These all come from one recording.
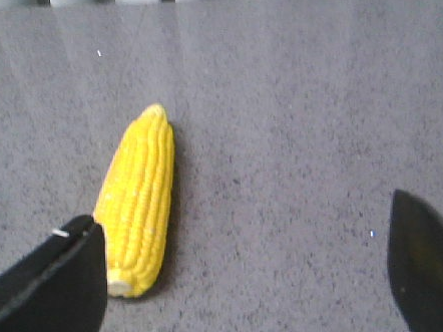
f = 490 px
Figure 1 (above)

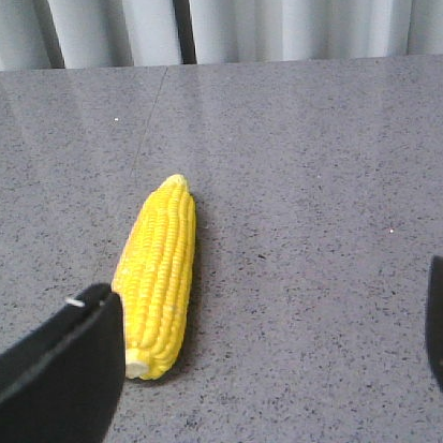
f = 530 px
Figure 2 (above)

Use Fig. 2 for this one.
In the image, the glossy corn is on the left.
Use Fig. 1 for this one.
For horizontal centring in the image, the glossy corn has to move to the right.
